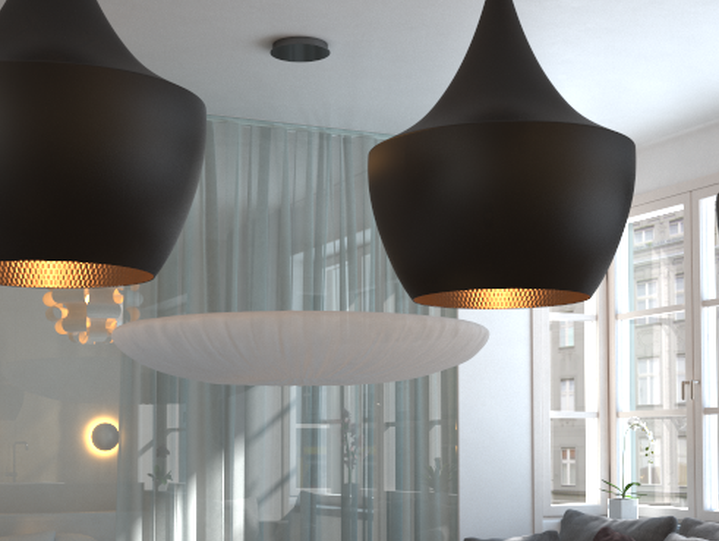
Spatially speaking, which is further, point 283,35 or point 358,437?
point 358,437

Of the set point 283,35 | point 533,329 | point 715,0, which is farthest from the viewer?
point 533,329

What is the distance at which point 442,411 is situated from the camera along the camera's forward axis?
6.64 metres

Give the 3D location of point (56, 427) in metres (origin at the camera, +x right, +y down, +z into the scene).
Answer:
(-1.37, 0.71, 5.76)

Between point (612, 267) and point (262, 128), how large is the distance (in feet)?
6.92

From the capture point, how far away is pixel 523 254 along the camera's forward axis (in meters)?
1.86

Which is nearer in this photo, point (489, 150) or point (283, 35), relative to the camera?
point (489, 150)

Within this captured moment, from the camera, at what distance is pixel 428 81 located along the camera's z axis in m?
5.78

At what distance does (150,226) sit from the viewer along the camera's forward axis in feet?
5.38

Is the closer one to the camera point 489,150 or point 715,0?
point 489,150

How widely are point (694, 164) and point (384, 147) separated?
4.96 m

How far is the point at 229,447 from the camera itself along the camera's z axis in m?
6.11

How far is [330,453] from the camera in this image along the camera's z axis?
20.8 ft

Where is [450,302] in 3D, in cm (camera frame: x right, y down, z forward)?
(15, 5, 214)

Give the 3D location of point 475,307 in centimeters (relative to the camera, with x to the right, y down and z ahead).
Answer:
(19, 6, 215)

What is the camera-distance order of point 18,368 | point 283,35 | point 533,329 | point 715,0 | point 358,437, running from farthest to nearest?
point 533,329 → point 358,437 → point 18,368 → point 283,35 → point 715,0

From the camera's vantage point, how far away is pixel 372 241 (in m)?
6.59

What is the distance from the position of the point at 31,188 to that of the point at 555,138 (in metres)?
0.74

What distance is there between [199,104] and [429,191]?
1.21 ft

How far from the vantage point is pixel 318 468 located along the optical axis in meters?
6.30

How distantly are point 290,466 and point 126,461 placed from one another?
0.82 meters

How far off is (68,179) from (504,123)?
63 centimetres

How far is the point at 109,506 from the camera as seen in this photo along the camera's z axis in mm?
5818
